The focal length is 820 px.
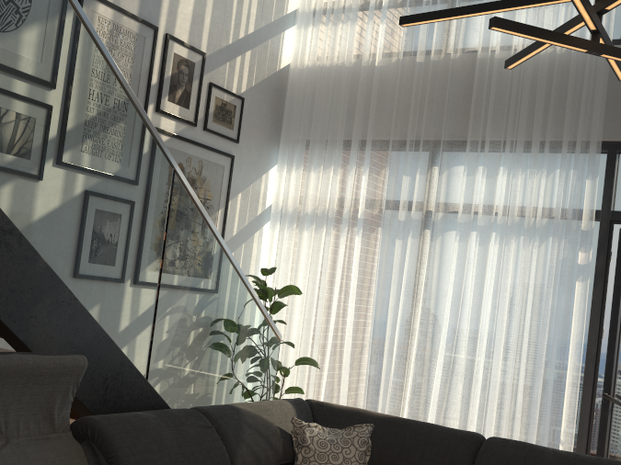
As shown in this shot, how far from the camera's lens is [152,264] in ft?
11.1

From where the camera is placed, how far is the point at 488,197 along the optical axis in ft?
17.6

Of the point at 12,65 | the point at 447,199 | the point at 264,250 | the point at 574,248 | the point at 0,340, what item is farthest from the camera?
the point at 264,250

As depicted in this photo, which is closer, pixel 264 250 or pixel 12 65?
pixel 12 65

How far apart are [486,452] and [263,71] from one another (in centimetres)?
348

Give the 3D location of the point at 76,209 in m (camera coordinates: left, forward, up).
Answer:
(0.87, 3.00, 0.08)

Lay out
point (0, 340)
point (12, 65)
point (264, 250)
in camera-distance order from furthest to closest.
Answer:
point (264, 250), point (0, 340), point (12, 65)

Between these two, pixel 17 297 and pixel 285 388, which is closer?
pixel 17 297

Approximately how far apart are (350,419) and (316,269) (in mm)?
2059

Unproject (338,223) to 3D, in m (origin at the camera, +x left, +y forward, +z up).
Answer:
(-0.20, 5.99, 0.06)

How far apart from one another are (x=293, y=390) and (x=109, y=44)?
266 centimetres

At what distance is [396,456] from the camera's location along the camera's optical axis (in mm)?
3708

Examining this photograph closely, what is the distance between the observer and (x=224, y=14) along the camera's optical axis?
5617 mm

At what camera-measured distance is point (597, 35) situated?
211 cm

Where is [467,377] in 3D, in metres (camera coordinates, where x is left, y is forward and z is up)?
(-1.00, 5.25, -0.93)

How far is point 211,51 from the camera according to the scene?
552cm

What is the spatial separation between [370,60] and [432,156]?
844 millimetres

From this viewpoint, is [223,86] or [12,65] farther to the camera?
[223,86]

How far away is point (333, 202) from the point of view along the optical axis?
5.88 metres

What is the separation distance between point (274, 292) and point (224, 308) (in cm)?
206

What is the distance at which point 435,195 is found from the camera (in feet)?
18.2

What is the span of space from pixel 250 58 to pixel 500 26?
409 cm

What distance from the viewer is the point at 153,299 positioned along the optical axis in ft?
11.2
